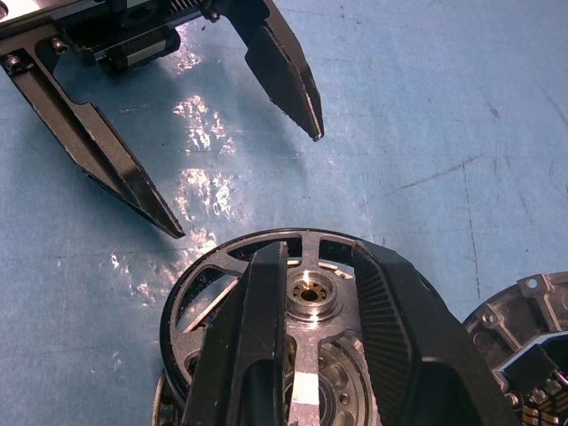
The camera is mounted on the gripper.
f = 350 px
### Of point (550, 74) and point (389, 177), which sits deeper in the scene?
Point (550, 74).

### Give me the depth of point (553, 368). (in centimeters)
Around 10.7 centimetres.

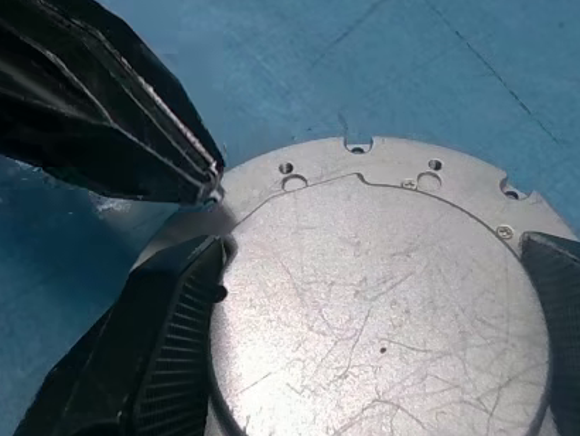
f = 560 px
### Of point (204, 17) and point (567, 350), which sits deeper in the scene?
Point (204, 17).

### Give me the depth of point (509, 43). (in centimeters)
Around 18.2 centimetres.

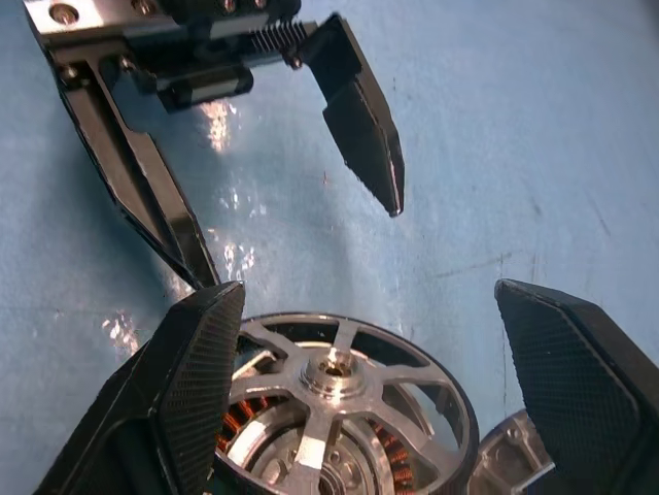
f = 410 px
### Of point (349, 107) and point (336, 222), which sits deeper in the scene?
Point (336, 222).

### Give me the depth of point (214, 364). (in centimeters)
Around 8.2 centimetres.

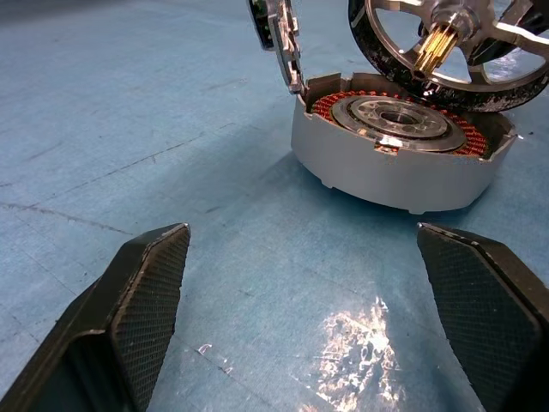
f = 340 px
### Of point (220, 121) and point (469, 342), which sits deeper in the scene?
Point (220, 121).

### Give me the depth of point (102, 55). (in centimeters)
Around 29.8 centimetres.

